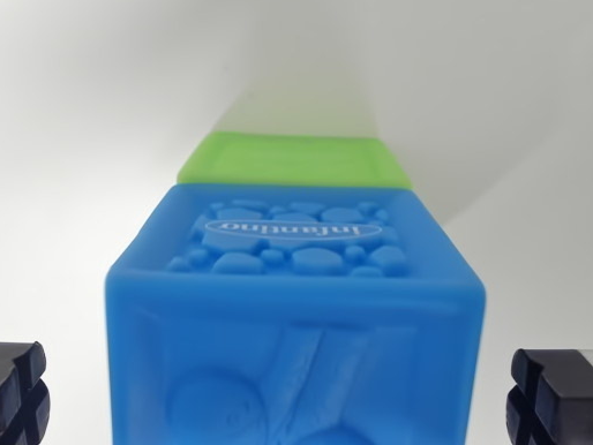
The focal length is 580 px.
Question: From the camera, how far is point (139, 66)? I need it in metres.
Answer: 0.172

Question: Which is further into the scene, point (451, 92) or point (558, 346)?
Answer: point (558, 346)

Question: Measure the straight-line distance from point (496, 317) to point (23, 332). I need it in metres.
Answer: 0.160

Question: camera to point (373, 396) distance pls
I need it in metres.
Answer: 0.090

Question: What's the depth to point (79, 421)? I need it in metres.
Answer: 0.214

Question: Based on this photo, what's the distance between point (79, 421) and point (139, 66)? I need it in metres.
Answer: 0.129

